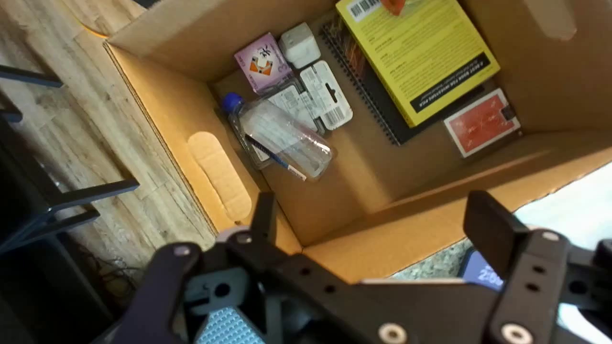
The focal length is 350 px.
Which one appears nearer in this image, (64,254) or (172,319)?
(172,319)

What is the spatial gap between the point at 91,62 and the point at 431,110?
1.49m

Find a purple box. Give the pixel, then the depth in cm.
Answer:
(263, 62), 49.5 cm

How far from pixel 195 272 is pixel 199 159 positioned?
0.28 metres

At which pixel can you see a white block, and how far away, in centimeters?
(300,46), 49.4 centimeters

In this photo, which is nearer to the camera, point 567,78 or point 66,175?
point 567,78

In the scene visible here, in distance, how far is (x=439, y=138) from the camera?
0.54 metres

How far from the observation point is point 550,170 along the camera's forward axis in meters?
0.34

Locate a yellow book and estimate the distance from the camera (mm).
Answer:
[430, 62], 495 mm

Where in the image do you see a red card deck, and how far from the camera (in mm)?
(483, 122), 519 mm

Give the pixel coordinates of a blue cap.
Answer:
(232, 102)

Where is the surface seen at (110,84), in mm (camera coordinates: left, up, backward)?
(825, 367, -1463)

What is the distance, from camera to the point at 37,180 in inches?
40.79

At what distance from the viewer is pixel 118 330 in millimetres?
78

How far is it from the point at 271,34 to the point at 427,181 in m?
0.33

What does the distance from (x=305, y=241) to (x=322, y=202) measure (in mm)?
70

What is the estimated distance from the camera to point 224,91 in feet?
1.85

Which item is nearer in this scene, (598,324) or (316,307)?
(316,307)

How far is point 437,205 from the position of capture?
1.420ft

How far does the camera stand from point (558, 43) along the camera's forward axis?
0.35 metres

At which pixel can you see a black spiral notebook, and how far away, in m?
(361, 88), 0.538 m

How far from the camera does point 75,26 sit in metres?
1.45

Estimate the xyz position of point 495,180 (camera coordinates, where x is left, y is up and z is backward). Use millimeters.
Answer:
(-212, -9, -398)
